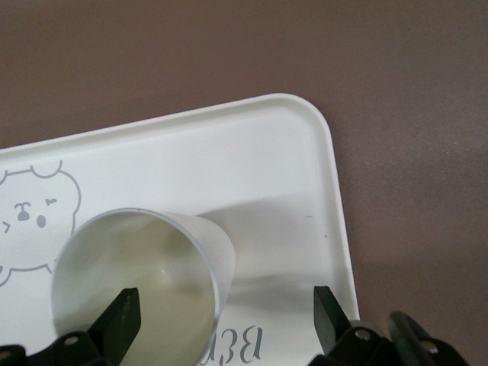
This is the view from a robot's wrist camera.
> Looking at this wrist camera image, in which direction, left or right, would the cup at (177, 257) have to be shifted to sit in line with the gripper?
right
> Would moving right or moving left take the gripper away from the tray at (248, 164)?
left
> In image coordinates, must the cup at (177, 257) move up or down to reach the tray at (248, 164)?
up
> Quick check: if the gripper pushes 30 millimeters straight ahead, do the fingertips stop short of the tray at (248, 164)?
yes
